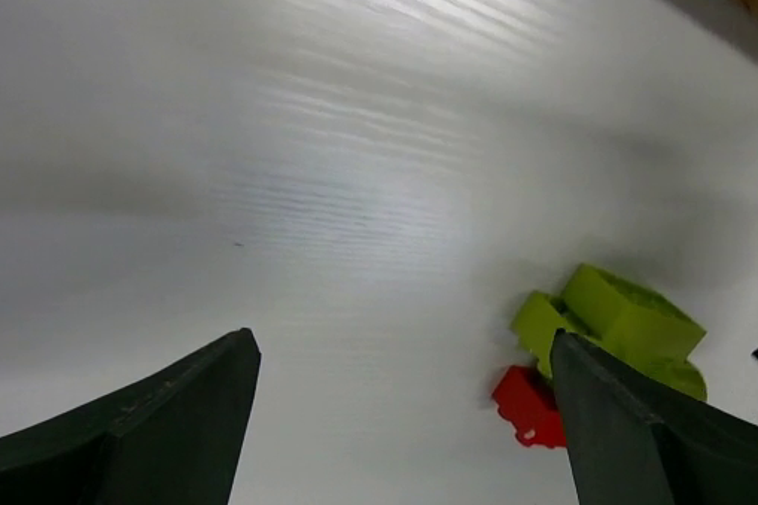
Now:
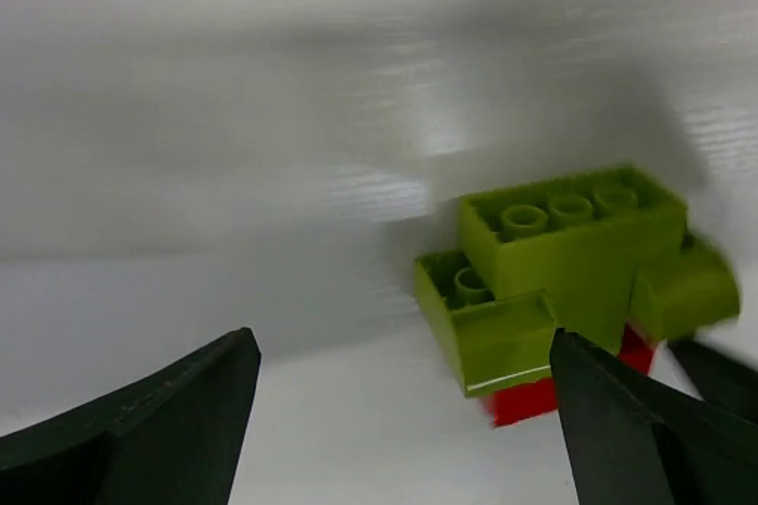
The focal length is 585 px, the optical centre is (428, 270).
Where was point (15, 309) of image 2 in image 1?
[262, 254]
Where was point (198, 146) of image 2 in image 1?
[452, 163]
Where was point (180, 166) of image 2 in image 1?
[434, 173]
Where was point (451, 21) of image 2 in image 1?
[628, 125]
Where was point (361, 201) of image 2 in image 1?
[523, 233]
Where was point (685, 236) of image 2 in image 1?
moved
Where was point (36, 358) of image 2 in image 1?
[249, 301]
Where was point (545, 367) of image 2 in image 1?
hidden
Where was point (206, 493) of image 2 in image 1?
on the gripper
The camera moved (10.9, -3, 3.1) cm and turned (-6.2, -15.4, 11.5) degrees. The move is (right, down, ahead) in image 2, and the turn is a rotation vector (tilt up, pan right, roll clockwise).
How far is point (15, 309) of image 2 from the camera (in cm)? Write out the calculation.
Match in image 1: (262, 254)
Lens distortion: small
Without the rotation = (262, 254) rotated by (6.2, 15.4, -11.5) degrees = (416, 209)
Shift in x = 416 - 15 = 401 px
Pixels from centre = 416 - 428 = -12 px
Depth = (focal length · move right - pixels from centre · move ahead) / shift = (585 · 10.9 - (-12) · 3.1) / 401 = (6376.5 - (-37.2)) / 401 = 6413.7 / 401 = 16.0 cm
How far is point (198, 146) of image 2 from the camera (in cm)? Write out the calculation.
Match in image 1: (452, 163)
Lens distortion: small
Without the rotation = (452, 163) rotated by (6.2, 15.4, -11.5) degrees = (586, 70)
Shift in x = 586 - 198 = 388 px
Pixels from centre = 586 - 428 = 158 px
Depth = (focal length · move right - pixels from centre · move ahead) / shift = (585 · 10.9 - 158 · 3.1) / 388 = (6376.5 - 489.8) / 388 = 5886.7 / 388 = 15.2 cm
